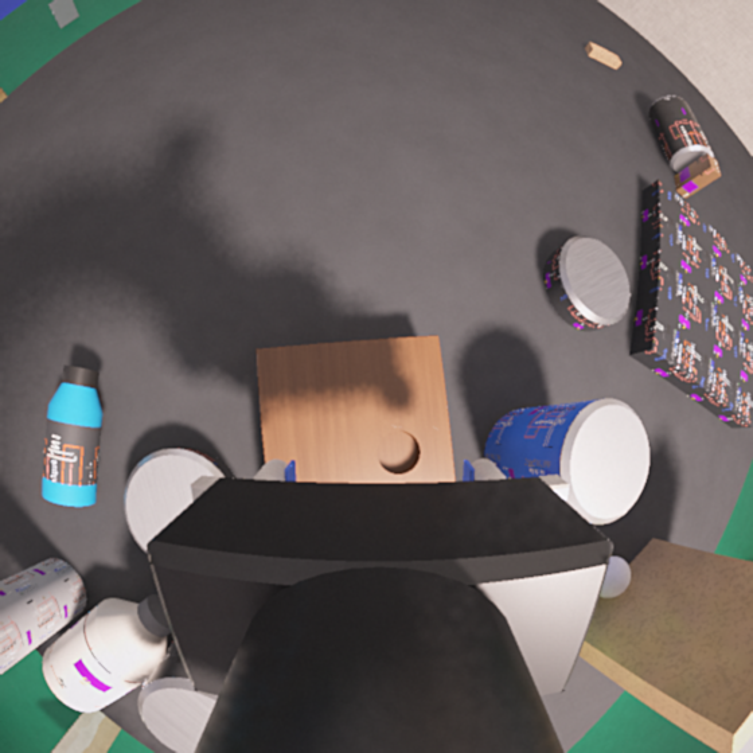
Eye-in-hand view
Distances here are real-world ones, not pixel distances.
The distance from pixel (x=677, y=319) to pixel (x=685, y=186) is 25 cm.
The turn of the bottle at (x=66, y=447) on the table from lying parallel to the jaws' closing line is 84°.
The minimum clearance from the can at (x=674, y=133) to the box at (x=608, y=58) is 12 cm.
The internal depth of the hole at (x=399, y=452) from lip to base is 1 cm.
